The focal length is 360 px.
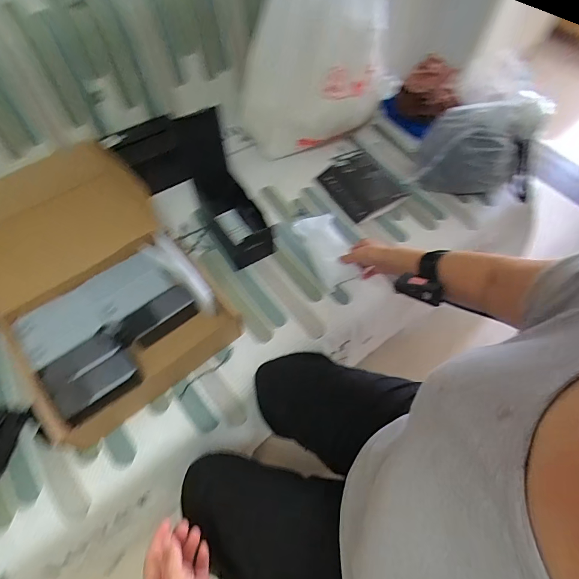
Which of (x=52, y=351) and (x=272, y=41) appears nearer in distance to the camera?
(x=52, y=351)

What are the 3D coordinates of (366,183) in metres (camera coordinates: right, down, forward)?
(0.189, -0.260, 0.888)

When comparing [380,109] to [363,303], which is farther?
[380,109]

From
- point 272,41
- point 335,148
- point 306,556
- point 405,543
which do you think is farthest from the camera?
point 335,148

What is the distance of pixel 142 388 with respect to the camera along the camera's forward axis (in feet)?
2.056

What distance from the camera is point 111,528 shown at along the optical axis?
615mm

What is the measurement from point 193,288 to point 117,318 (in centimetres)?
14.9

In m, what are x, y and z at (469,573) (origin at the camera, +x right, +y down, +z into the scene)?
(0.104, 0.165, 0.209)

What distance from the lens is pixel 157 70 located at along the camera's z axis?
852 mm

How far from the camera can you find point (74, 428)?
0.564 m

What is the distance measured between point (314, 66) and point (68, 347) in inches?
28.01

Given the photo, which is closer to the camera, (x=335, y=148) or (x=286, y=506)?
(x=286, y=506)

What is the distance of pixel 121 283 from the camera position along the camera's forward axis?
66.3 cm

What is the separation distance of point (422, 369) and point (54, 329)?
0.878 meters

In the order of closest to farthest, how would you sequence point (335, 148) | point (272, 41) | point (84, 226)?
point (272, 41)
point (84, 226)
point (335, 148)

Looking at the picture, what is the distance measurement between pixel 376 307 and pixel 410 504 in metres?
0.498

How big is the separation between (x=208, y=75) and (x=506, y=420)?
98.9 cm

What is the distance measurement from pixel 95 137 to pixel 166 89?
223mm

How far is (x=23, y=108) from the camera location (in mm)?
710

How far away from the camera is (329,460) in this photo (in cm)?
59.3

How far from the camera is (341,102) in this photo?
0.902 m

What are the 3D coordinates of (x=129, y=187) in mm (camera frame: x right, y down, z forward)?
(-336, -213, 756)

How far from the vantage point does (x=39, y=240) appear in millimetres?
824
